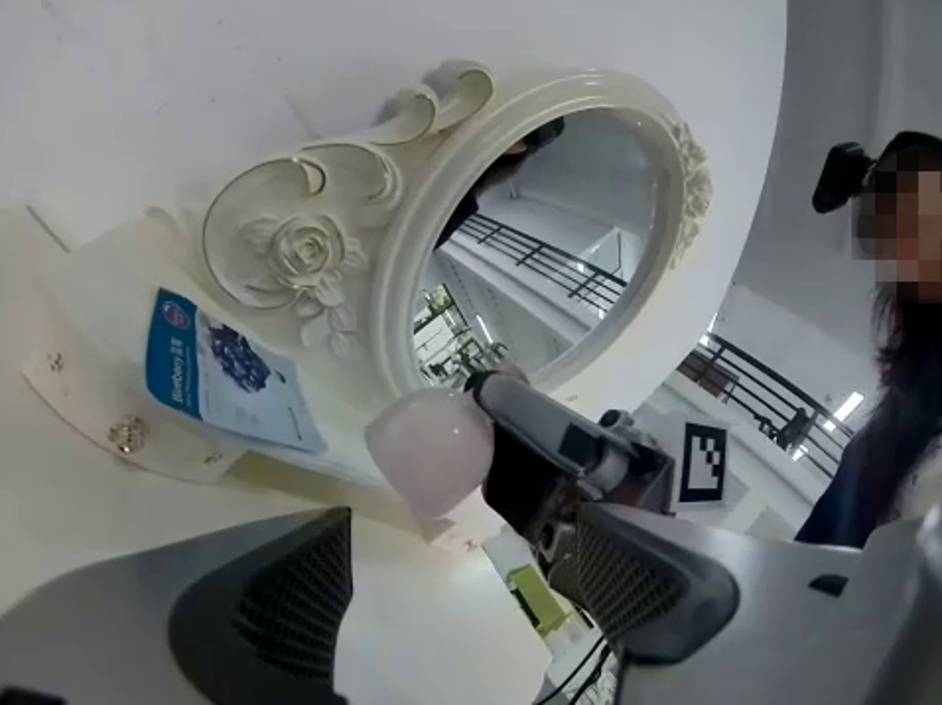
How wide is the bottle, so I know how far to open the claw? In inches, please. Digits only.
2.7
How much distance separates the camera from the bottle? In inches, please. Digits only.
6.2
